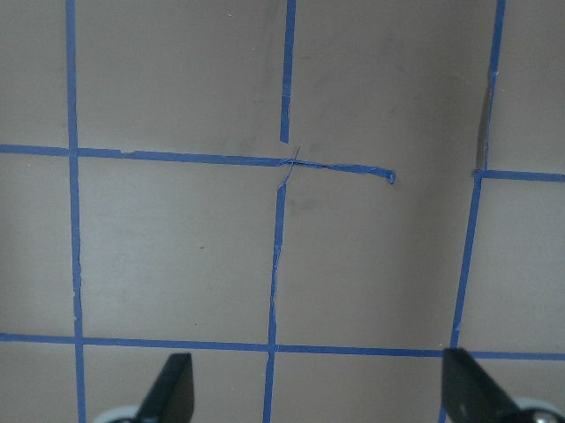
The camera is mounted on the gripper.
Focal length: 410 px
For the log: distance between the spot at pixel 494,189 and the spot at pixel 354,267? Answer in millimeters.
195 millimeters or so.
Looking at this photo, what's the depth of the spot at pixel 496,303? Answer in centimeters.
Close to 52.5 centimeters.
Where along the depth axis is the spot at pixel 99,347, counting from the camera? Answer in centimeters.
I'd estimate 51.9 centimeters.
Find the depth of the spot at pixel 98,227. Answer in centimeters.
I'd say 49.2 centimeters.
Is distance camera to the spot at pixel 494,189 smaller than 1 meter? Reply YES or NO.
YES.
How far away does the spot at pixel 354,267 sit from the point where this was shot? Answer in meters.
I'd estimate 0.510 meters.
